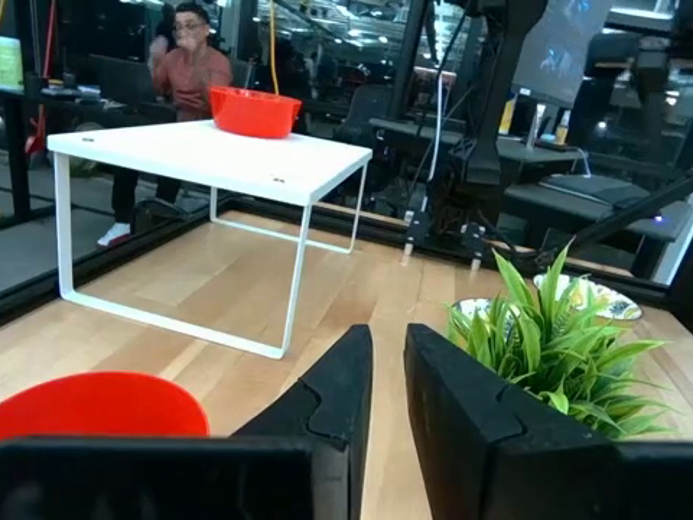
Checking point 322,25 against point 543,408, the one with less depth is point 543,408.
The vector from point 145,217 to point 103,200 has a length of 321 centimeters.
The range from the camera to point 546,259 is 73 centimeters.
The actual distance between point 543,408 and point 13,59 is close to 283 centimeters.
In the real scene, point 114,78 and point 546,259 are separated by 257 centimeters, point to point.
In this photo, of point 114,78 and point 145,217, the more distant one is point 114,78.
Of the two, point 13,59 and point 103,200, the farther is point 103,200.
